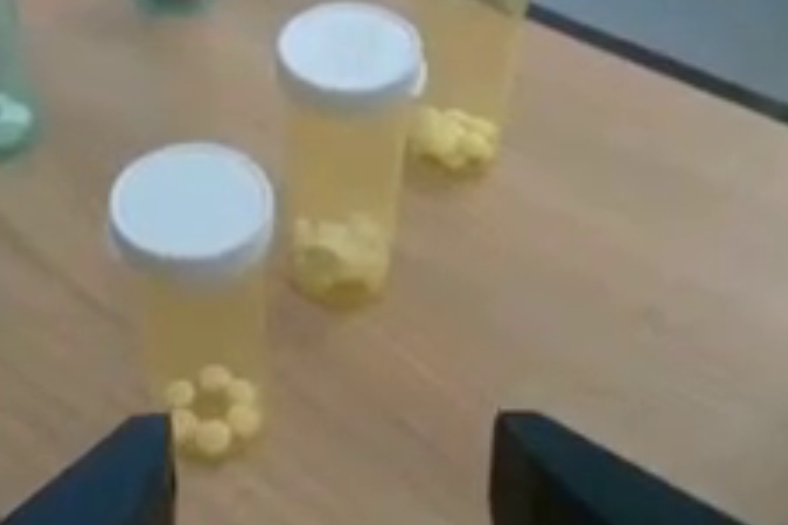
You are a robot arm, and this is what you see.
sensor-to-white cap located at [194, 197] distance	18.2 cm
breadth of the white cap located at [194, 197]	2.5 cm
